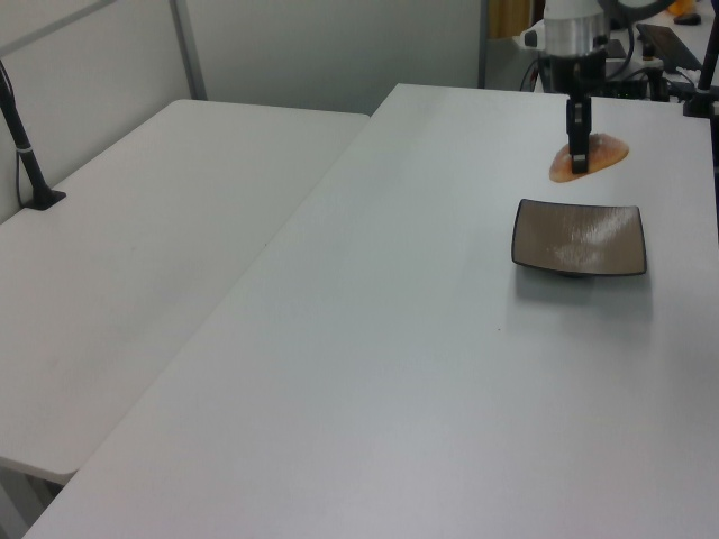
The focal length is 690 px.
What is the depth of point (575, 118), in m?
0.965
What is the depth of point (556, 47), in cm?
94.6
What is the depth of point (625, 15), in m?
0.823
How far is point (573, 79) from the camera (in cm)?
96.0
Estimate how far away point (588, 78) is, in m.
0.956
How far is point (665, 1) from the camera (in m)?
0.797
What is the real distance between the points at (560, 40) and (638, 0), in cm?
14.9
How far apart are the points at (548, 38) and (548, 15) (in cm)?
3.2
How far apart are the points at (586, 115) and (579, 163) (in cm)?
7.2
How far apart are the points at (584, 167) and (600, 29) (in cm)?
20.3
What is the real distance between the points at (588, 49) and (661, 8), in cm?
13.3
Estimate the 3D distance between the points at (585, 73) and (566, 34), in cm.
6.3
